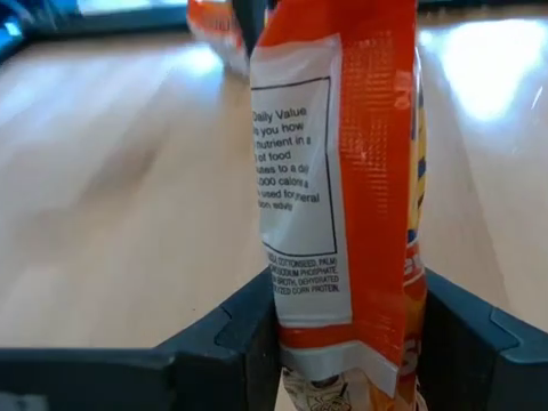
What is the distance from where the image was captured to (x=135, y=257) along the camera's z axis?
0.791 ft

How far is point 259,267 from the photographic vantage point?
0.718ft

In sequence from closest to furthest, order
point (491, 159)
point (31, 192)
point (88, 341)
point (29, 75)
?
point (88, 341) < point (491, 159) < point (31, 192) < point (29, 75)

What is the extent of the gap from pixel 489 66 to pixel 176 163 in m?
0.30

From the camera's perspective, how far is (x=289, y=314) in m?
0.07

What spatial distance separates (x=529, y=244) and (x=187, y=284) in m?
0.20

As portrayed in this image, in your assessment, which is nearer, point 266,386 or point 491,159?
point 266,386

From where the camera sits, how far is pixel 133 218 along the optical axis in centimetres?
26.7

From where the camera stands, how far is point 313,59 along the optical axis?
6.1cm

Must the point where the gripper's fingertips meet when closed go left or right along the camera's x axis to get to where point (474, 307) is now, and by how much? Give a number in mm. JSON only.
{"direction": "right", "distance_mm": 20}

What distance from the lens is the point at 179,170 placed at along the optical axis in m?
0.30

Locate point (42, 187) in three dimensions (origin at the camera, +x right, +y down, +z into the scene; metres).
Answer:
(-0.183, -0.014, 0.310)

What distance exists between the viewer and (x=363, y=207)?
0.06 meters

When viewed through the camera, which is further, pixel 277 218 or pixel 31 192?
pixel 31 192

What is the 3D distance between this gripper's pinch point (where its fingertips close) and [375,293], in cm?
4.1

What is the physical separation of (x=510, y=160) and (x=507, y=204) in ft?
0.15

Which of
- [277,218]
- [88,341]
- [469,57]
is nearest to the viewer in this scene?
[277,218]

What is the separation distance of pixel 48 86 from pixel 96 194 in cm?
24.1

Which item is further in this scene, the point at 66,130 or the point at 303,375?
the point at 66,130

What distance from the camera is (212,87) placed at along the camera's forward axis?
1.269 feet

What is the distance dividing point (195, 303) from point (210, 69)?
295 mm

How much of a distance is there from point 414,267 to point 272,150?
0.112 ft

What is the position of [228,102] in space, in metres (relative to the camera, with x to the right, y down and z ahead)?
(-0.042, -0.099, 0.361)

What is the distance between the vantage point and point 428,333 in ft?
0.26

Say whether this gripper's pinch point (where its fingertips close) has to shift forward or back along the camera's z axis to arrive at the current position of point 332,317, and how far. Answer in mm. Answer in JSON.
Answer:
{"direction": "back", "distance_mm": 37}

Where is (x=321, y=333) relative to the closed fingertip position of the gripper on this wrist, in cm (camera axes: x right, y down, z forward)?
(-1.1, 0.6, -3.5)

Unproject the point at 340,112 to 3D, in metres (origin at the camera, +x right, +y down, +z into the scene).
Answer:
(0.011, -0.015, 0.061)
